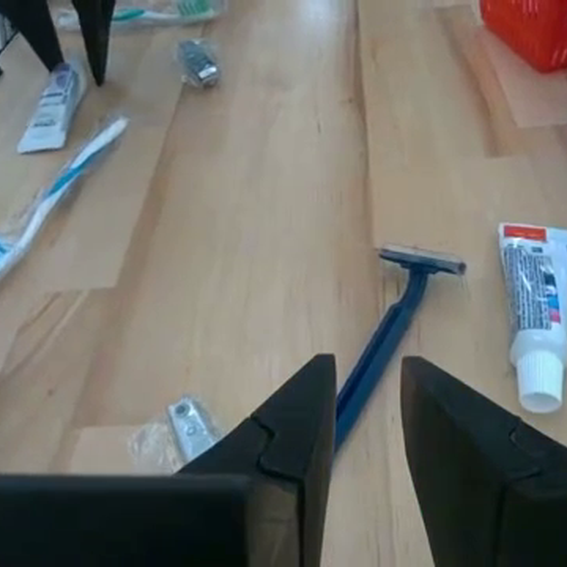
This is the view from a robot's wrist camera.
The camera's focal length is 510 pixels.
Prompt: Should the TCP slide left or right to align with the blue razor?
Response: Right

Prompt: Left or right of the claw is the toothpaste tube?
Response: Right

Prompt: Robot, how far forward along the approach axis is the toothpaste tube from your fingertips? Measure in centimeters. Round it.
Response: Around 10 centimeters

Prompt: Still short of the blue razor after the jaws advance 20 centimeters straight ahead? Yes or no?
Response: No

